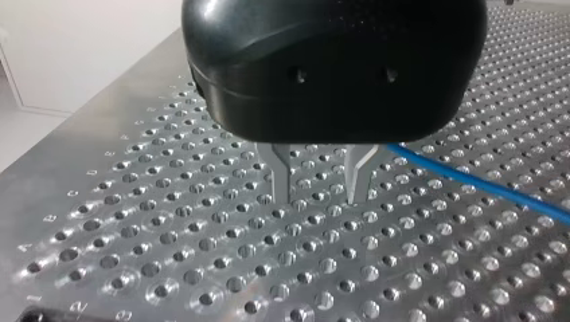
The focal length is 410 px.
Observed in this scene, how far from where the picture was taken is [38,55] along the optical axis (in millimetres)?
1420

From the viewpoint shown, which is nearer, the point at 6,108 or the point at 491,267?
the point at 491,267

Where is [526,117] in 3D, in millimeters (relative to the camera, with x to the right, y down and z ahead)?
(195, -46, 338)

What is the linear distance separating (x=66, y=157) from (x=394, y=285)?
20.5cm

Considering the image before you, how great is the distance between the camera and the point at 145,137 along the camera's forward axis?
27.6 centimetres

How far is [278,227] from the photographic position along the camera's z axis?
0.710 ft

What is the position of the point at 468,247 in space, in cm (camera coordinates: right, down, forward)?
(9.4, 3.9, 21.7)

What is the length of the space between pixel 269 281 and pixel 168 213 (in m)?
0.07

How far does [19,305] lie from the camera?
0.17 meters

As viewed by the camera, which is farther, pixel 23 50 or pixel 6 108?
pixel 6 108

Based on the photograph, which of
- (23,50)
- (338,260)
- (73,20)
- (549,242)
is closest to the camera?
(338,260)

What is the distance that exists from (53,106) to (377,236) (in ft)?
5.39

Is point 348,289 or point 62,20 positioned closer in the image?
point 348,289

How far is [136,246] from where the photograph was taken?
0.20 m

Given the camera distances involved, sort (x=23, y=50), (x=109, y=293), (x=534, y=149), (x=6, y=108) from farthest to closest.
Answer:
(x=6, y=108)
(x=23, y=50)
(x=534, y=149)
(x=109, y=293)

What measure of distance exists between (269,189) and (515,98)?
25.7 centimetres

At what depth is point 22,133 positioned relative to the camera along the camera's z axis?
144.7 centimetres

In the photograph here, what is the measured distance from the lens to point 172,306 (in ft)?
0.57

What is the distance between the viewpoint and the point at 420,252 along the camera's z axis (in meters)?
0.21

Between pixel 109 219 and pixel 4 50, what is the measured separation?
1.59m

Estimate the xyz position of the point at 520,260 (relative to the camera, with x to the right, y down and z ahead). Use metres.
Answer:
(0.118, 0.045, 0.209)

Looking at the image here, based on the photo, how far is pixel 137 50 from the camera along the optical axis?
134.4 cm

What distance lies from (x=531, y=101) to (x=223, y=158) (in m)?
0.28
